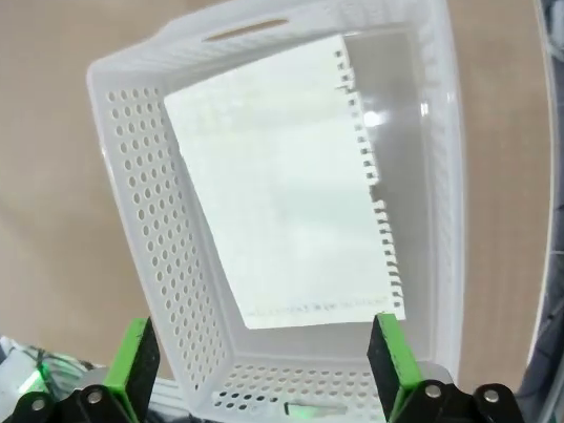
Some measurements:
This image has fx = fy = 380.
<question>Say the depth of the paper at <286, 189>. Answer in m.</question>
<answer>0.281 meters</answer>
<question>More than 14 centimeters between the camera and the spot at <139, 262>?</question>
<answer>yes</answer>
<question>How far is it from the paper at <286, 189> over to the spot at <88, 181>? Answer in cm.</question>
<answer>20.1 centimeters</answer>
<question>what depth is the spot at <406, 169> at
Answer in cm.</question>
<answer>25.1 centimeters</answer>
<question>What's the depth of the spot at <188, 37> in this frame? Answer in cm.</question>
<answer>19.3 centimeters</answer>
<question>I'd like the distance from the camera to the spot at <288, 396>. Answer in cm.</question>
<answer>28.7 centimeters</answer>
